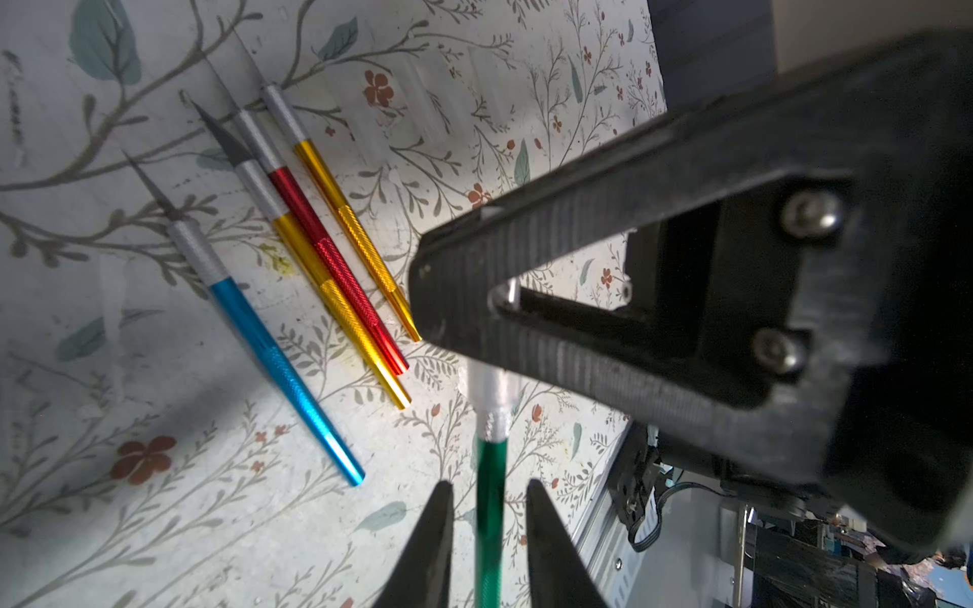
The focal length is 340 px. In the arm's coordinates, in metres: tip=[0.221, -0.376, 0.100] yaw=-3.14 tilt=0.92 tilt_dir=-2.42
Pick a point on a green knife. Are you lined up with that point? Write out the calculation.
Green knife: at (490, 463)
Where the gripper would land if lowered straight down: (361, 436)
Gap right in the image ≈ -0.010 m (measured parallel to the ground, though from here the point appears right of the landing spot)
Gap up in the image ≈ 0.014 m (measured parallel to the ground, though from here the point appears below the landing spot)
Image right, in the arm's axes = (cos(yaw), sin(yaw)) = (cos(-3.14), sin(-3.14)) = (-1.000, -0.002)
Image up, in the arm's axes = (-sin(yaw), cos(yaw)) = (0.002, -1.000)
Move = gap right * image right + gap up * image up = -0.010 * (-1.000, -0.002) + 0.014 * (0.002, -1.000) = (0.010, -0.014) m
Target = tip + move = (0.221, -0.376) + (0.010, -0.014) = (0.231, -0.390) m
Length of the move = sqrt(0.010^2 + (-0.014)^2) = 0.017 m
Lined up (within 0.02 m)? 0.017 < 0.02, so yes
